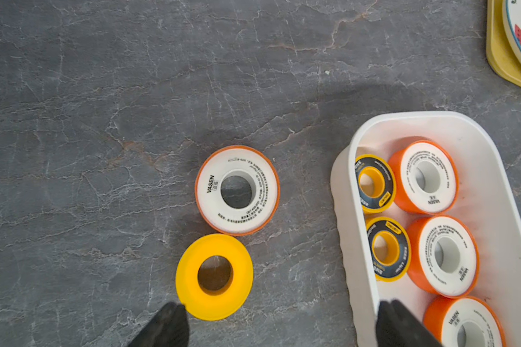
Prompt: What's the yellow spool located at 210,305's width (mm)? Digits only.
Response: 58

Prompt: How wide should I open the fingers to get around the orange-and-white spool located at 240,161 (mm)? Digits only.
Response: 70

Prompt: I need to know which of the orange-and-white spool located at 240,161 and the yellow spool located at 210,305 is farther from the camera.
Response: orange-and-white spool

